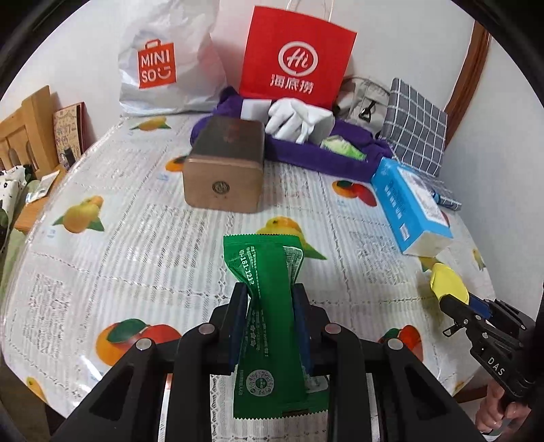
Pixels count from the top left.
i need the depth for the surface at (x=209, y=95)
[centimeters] The surface at (x=209, y=95) lies at roughly 35.3 centimeters from the camera.
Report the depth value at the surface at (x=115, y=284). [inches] The range from the camera to the surface at (x=115, y=284) is 5.8 inches.
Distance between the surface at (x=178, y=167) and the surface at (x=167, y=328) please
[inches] In the real scene, the surface at (x=178, y=167) and the surface at (x=167, y=328) are separated by 8.3 inches, point to point.
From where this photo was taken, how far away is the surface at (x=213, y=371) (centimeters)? The z-distance from the camera to the surface at (x=213, y=371) is 6.5 centimeters.
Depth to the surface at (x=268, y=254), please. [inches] The range from the camera to the surface at (x=268, y=254) is 5.0 inches.
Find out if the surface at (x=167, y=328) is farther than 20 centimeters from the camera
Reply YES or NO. NO.
